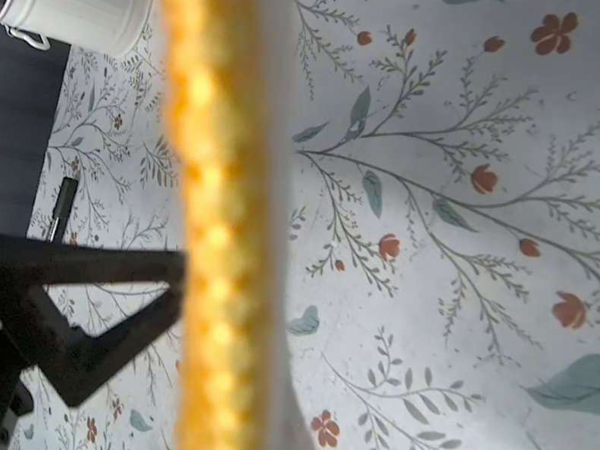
How much distance lies between the point at <151, 53> and the point at <582, 130>, point to point? [cm]
approximately 33.3 centimeters
Distance of the point at <350, 175> from the lens? [cm]
approximately 27.1 centimeters
Camera-to-point at <437, 148> range? [cm]
approximately 24.0 centimeters
Between the point at <404, 229> and the point at <151, 53>, what's closest to the camera?
the point at <404, 229>
Tell me: the point at <582, 130> or the point at <422, 324>, which is nearer the camera?
the point at <582, 130>
The point at <437, 148> to the point at <404, 229>, how far? [cm]
approximately 3.8 centimeters
